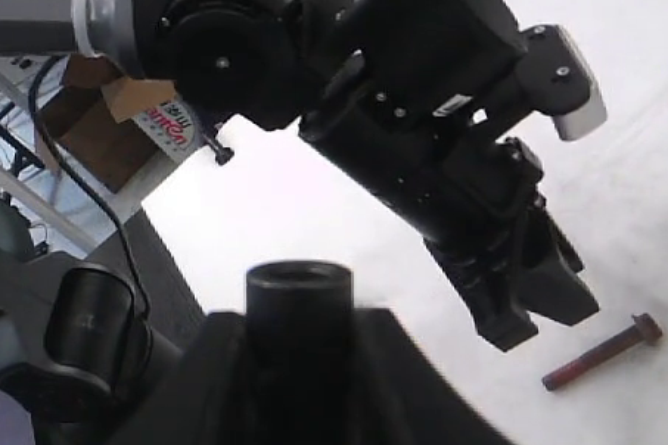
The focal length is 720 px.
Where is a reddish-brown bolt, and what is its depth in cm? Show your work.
Pixel: (643, 333)
Edges: (543, 377), (656, 323)
Size in the image = sqrt((656 - 543)^2 + (377 - 323)^2) = 125 px
Real size: about 7.3 cm
Depth = focal length * real size / size in the image = 720 * 7.3 / 125 = 42.0 cm
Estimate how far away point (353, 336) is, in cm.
11.1
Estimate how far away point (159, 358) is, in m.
0.53
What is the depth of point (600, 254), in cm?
48.3
